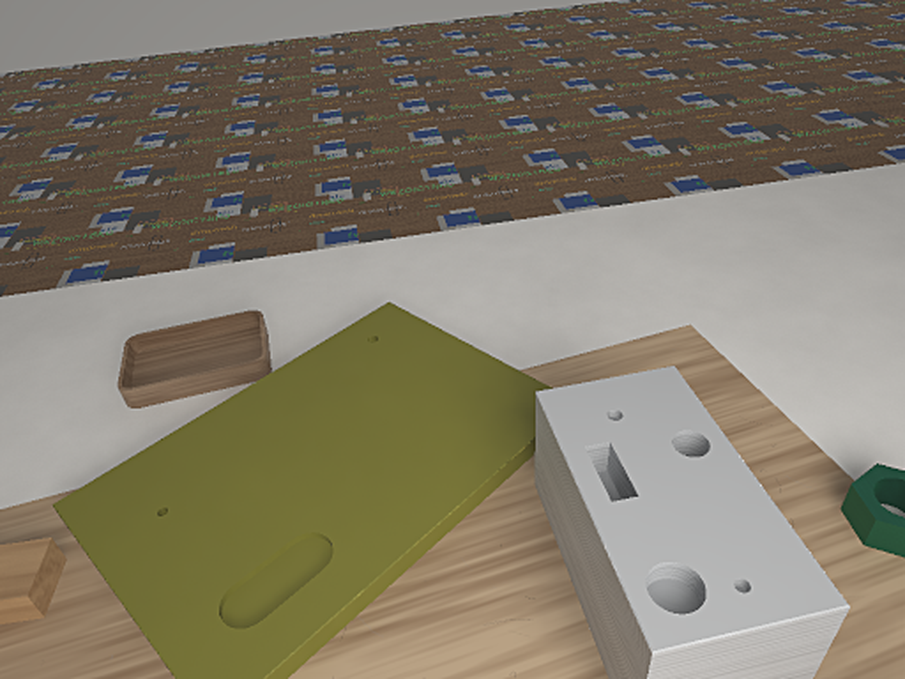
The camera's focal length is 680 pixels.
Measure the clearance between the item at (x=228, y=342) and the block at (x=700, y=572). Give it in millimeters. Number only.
172
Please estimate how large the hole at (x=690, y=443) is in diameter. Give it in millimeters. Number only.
14
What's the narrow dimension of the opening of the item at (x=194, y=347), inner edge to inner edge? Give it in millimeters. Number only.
51
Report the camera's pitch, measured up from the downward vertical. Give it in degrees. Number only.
53
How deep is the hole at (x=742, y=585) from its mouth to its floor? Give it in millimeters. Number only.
4
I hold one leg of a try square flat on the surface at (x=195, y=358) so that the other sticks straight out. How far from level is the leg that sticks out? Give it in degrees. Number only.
90
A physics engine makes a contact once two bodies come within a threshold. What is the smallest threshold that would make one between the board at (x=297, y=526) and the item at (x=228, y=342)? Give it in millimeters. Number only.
12
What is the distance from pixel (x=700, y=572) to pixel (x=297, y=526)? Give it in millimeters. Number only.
166
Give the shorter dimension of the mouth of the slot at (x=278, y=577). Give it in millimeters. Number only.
22
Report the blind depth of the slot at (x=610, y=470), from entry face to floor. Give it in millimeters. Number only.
16
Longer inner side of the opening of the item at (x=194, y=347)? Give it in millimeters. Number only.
78
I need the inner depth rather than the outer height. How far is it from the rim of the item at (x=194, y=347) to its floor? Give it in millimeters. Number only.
11
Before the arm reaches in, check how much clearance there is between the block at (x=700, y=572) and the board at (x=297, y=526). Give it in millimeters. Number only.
12
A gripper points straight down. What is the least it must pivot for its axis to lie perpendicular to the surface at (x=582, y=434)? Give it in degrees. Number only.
0
